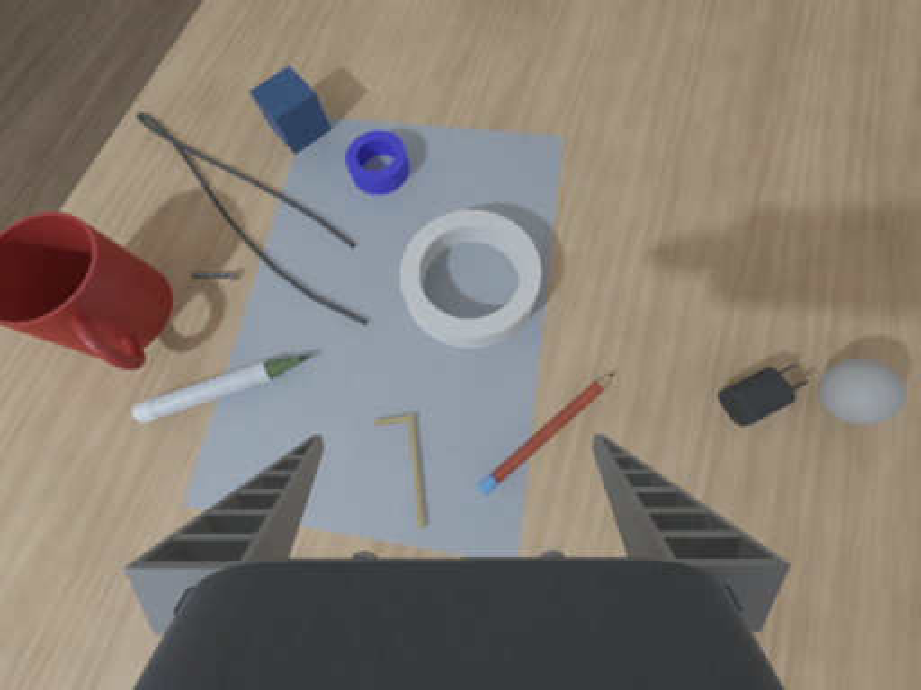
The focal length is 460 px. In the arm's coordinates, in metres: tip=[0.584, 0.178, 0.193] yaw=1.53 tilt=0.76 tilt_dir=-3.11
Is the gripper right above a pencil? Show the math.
Pencil: pixel (542, 435)
Where the gripper would land, going straight down: (475, 468)
Gap right in the image ≈ 0.046 m
Gap up in the image ≈ 0.021 m
Image right, in the arm's axes = (cos(yaw), sin(yaw)) = (cos(1.53), sin(1.53)) = (0.041, 0.999)
Image up, in the arm's axes = (-sin(yaw), cos(yaw)) = (-0.999, 0.041)
Move = gap right × image right + gap up × image up = 0.046 × (0.041, 0.999) + 0.021 × (-0.999, 0.041) = (-0.019, 0.047) m
Goal = tip + move = (0.584, 0.178) + (-0.019, 0.047) = (0.565, 0.225) m
Distance to move = √((-0.019)² + 0.047²) = 0.051 m
Lined up (within 0.02 m)? 0.051 ≥ 0.02, so no
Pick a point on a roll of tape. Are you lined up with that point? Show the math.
Roll of tape: pixel (461, 234)
Where the gripper would land, going straight down: (475, 468)
Gap right in the image ≈ -0.008 m
Gap up in the image ≈ 0.177 m
Image right, in the arm's axes = (cos(yaw), sin(yaw)) = (cos(1.53), sin(1.53)) = (0.041, 0.999)
Image up, in the arm's axes = (-sin(yaw), cos(yaw)) = (-0.999, 0.041)
Move = gap right × image right + gap up × image up = -0.008 × (0.041, 0.999) + 0.177 × (-0.999, 0.041) = (-0.177, -0.001) m
Goal = tip + move = (0.584, 0.178) + (-0.177, -0.001) = (0.407, 0.177) m
Distance to move = √((-0.177)² + (-0.001)²) = 0.177 m
Lined up (within 0.02 m)? 0.177 ≥ 0.02, so no
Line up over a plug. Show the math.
Plug: pixel (758, 396)
Where the gripper would land, going straight down: (475, 468)
Gap right in the image ≈ 0.183 m
Gap up in the image ≈ 0.043 m
Image right, in the arm's axes = (cos(yaw), sin(yaw)) = (cos(1.53), sin(1.53)) = (0.041, 0.999)
Image up, in the arm's axes = (-sin(yaw), cos(yaw)) = (-0.999, 0.041)
Move = gap right × image right + gap up × image up = 0.183 × (0.041, 0.999) + 0.043 × (-0.999, 0.041) = (-0.035, 0.185) m
Goal = tip + move = (0.584, 0.178) + (-0.035, 0.185) = (0.549, 0.363) m
Distance to move = √((-0.035)² + 0.185²) = 0.188 m
Lined up before the move (within 0.02 m)? 0.188 ≥ 0.02, so no
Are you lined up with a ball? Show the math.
Ball: pixel (862, 392)
Where the gripper would land, going straight down: (475, 468)
Gap right in the image ≈ 0.238 m
Gap up in the image ≈ 0.042 m
Image right, in the arm's axes = (cos(yaw), sin(yaw)) = (cos(1.53), sin(1.53)) = (0.041, 0.999)
Image up, in the arm's axes = (-sin(yaw), cos(yaw)) = (-0.999, 0.041)
Move = gap right × image right + gap up × image up = 0.238 × (0.041, 0.999) + 0.042 × (-0.999, 0.041) = (-0.032, 0.239) m
Goal = tip + move = (0.584, 0.178) + (-0.032, 0.239) = (0.552, 0.417) m
Distance to move = √((-0.032)² + 0.239²) = 0.241 m
Lined up (within 0.02 m)? 0.241 ≥ 0.02, so no
